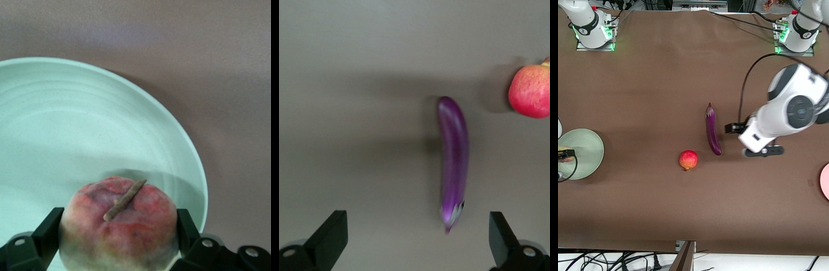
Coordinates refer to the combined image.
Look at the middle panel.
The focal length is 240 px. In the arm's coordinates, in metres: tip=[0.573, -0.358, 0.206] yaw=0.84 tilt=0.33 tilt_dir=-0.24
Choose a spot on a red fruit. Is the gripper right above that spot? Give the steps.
Red fruit: pixel (539, 89)
Where the gripper would land: (404, 115)
Gap right in the picture ≈ 0.177 m
Gap up in the picture ≈ 0.044 m
Picture right, in the arm's axes = (cos(yaw), sin(yaw)) = (cos(0.84), sin(0.84)) = (0.667, 0.745)
Picture up, in the arm's axes = (-sin(yaw), cos(yaw)) = (-0.745, 0.667)
Move = gap right · picture right + gap up · picture up = 0.177 · (0.667, 0.745) + 0.044 · (-0.745, 0.667) = (0.085, 0.161) m
New position = tip + move = (0.573, -0.358) + (0.085, 0.161) = (0.658, -0.197) m
Distance to move = √(0.085² + 0.161²) = 0.182 m
Lined up (within 0.02 m)? 0.182 ≥ 0.02, so no
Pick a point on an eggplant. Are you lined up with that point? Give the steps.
Eggplant: pixel (452, 158)
Where the gripper would land: (404, 115)
Gap right in the picture ≈ 0.068 m
Gap up in the picture ≈ -0.063 m
Picture right, in the arm's axes = (cos(yaw), sin(yaw)) = (cos(0.84), sin(0.84)) = (0.667, 0.745)
Picture up, in the arm's axes = (-sin(yaw), cos(yaw)) = (-0.745, 0.667)
Move = gap right · picture right + gap up · picture up = 0.068 · (0.667, 0.745) + (-0.063) · (-0.745, 0.667) = (0.092, 0.009) m
New position = tip + move = (0.573, -0.358) + (0.092, 0.009) = (0.665, -0.349) m
Distance to move = √(0.092² + 0.009²) = 0.092 m
Lined up (within 0.02 m)? 0.092 ≥ 0.02, so no
